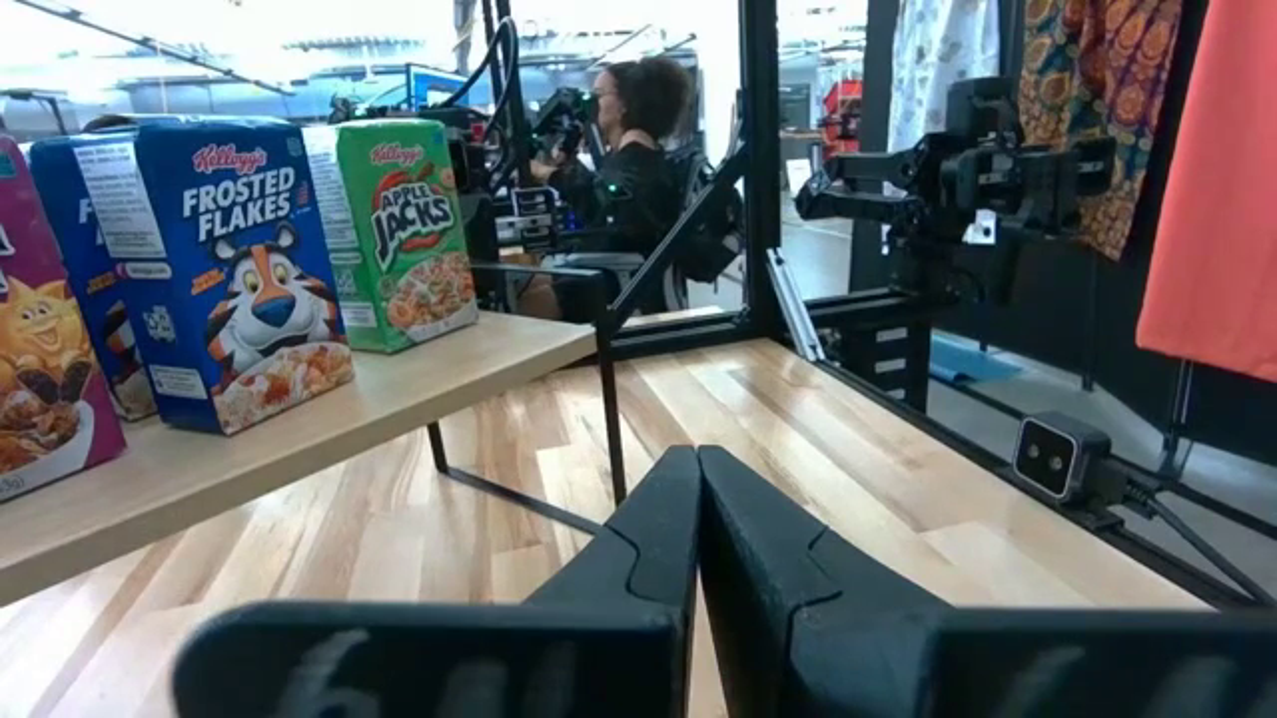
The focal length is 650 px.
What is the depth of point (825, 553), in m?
0.068
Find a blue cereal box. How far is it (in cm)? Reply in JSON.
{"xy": [202, 190], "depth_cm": 26.3}
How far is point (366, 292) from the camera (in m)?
0.356
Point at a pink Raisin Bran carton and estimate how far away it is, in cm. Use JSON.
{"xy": [60, 425], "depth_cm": 24.7}
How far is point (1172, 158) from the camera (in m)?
1.928
